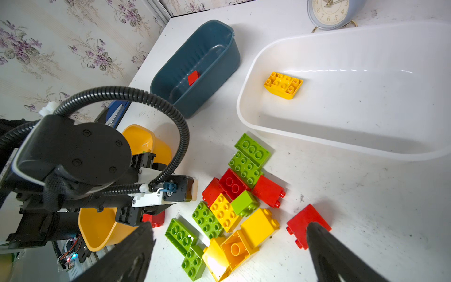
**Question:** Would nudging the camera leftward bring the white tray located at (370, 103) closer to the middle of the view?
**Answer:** No

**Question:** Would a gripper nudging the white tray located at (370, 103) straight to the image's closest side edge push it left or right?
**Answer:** Right

